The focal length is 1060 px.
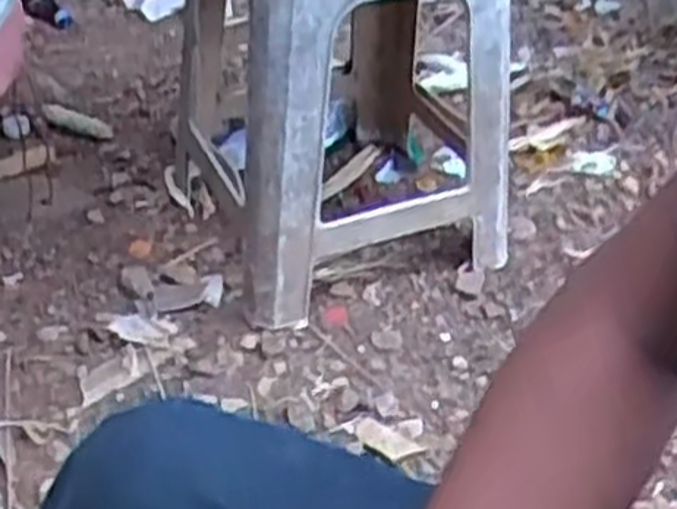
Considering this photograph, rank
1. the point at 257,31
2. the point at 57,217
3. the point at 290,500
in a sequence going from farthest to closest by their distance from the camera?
1. the point at 57,217
2. the point at 257,31
3. the point at 290,500

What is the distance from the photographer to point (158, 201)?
1559mm

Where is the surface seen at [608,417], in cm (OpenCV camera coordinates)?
(10.7, 6.4, 42.0)

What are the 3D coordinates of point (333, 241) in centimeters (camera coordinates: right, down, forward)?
(-0.6, -1.6, 127.5)

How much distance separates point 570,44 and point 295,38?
1015 mm

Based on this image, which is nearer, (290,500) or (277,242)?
(290,500)

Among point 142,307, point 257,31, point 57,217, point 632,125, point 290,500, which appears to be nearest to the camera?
point 290,500

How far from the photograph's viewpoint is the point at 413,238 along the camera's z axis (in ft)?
4.668

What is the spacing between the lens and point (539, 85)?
1873mm

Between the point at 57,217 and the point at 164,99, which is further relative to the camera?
the point at 164,99

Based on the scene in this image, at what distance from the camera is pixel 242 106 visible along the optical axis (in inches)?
62.72

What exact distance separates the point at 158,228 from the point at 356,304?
31.8 centimetres

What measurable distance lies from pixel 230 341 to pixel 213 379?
0.222 feet

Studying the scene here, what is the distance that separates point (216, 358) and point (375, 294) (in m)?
0.240

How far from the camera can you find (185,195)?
1.524m

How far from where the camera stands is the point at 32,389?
1.223 m

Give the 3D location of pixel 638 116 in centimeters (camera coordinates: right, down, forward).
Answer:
(51.1, -23.5, 181.1)

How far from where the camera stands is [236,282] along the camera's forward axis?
1388mm

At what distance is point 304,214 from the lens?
123.6cm

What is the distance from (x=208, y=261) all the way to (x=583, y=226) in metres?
0.543

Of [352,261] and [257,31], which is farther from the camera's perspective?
[352,261]

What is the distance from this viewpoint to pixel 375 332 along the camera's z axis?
52.26 inches

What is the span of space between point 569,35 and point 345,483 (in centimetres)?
169.5
